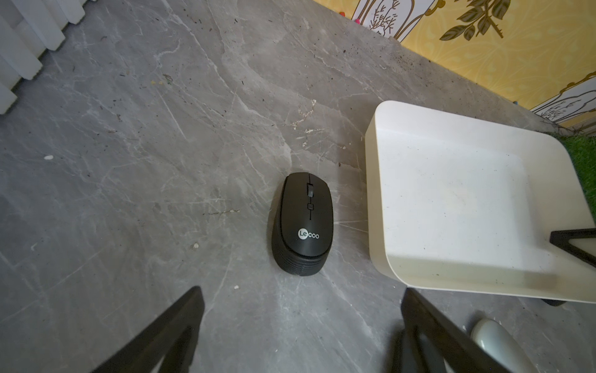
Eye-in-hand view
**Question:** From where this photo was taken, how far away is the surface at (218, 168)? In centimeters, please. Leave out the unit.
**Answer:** 21.7

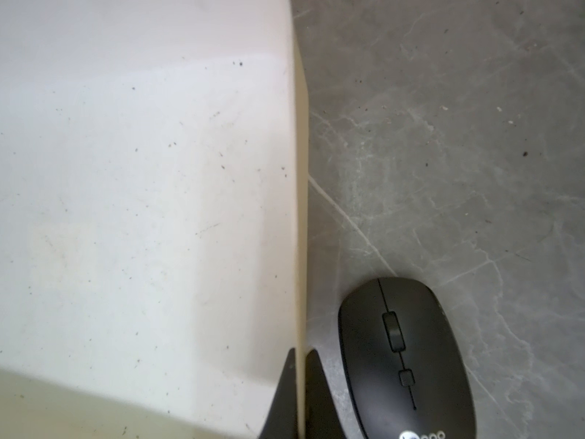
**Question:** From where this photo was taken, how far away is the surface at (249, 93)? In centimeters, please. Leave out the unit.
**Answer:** 11.9

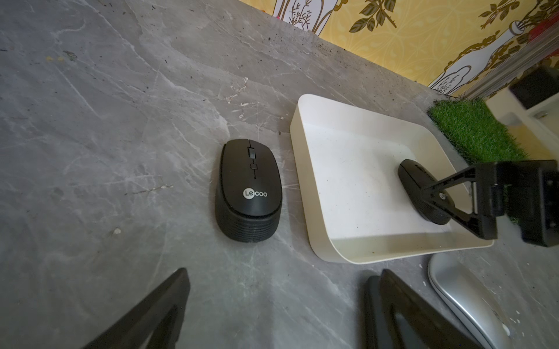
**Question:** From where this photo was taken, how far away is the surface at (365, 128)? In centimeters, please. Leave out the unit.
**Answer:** 31.3

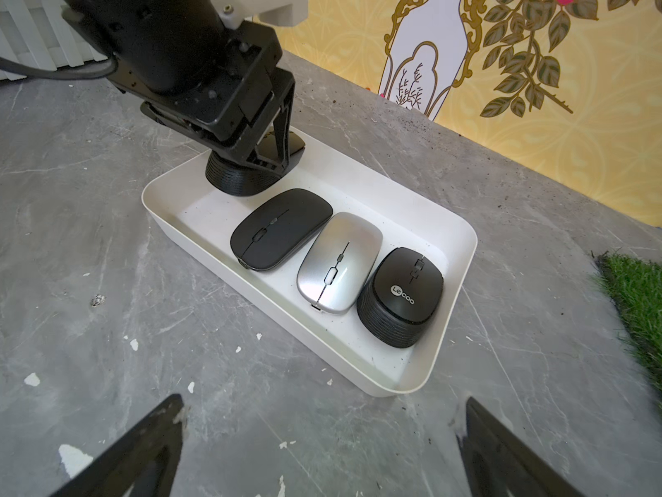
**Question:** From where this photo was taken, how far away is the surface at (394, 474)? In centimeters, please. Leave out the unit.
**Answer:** 18.7

